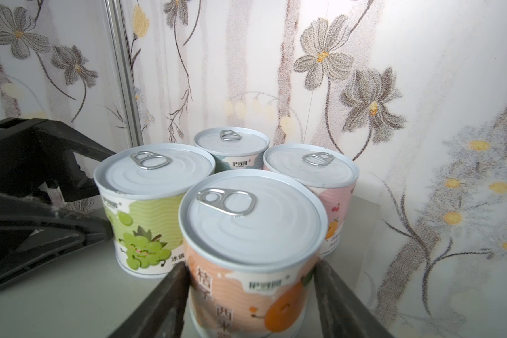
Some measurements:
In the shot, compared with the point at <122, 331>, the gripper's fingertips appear higher.
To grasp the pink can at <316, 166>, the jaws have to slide right.
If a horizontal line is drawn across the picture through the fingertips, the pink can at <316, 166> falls above it.
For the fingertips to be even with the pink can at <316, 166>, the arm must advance 0.075 meters.
